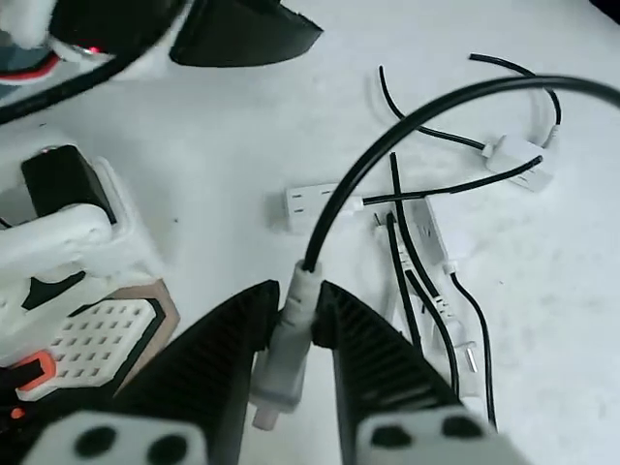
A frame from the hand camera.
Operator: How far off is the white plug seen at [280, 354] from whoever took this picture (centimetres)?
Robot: 12.7
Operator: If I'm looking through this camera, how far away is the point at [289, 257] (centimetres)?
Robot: 31.3
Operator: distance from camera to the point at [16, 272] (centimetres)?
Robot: 17.6
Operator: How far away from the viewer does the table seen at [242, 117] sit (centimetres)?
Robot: 36.1
